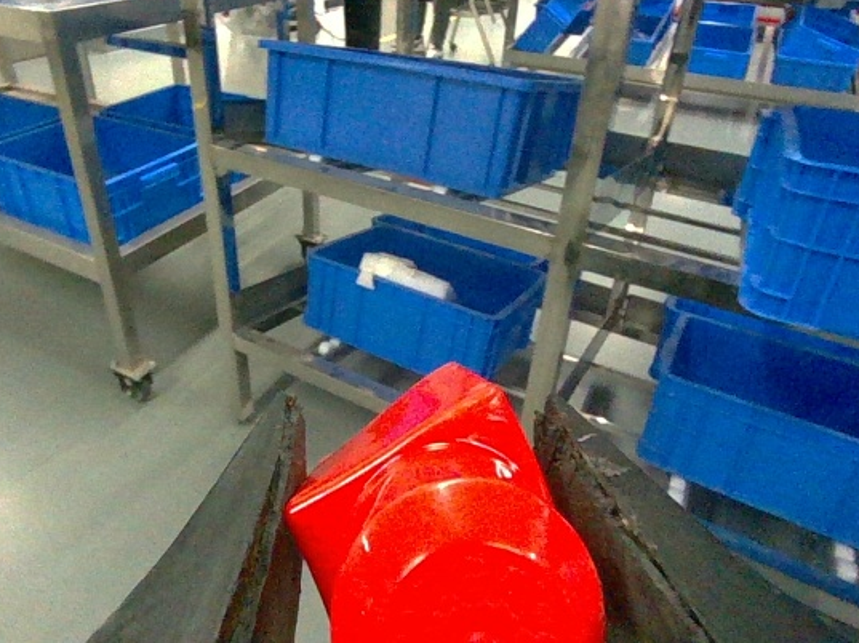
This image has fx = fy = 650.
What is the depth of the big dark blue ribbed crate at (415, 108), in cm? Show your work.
True size ≈ 17.3 cm
Endpoints: (407, 174), (422, 60)
Size in the image = √((422 - 407)² + (174 - 60)²) = 115 px
Distance = focal length × true size / size in the image = 650 × 17.3 / 115 = 97.8 cm
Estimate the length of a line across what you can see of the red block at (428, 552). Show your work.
True size ≈ 3.0 cm
Endpoints: (326, 606), (548, 491)
Size in the image = √((548 - 326)² + (606 - 491)²) = 250 px
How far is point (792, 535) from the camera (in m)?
1.084
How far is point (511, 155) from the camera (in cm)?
92.5
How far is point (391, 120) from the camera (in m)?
0.996
